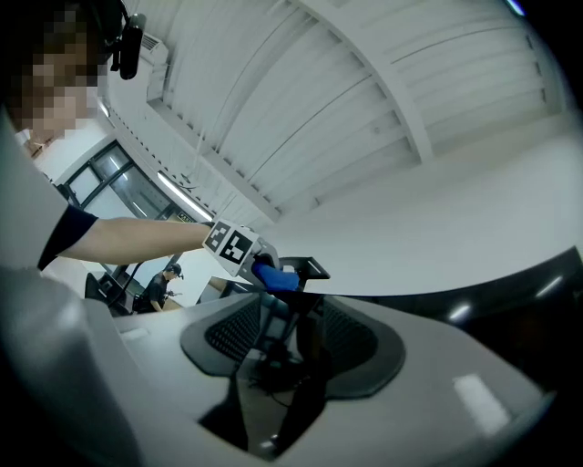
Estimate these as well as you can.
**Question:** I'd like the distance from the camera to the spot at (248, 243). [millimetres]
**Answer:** 249 mm

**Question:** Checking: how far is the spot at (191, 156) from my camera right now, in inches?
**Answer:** 65.7 in

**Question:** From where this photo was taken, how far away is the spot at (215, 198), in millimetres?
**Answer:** 2291 mm

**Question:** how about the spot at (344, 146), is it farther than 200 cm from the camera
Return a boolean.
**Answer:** false

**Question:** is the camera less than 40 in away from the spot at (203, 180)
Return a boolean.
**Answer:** false

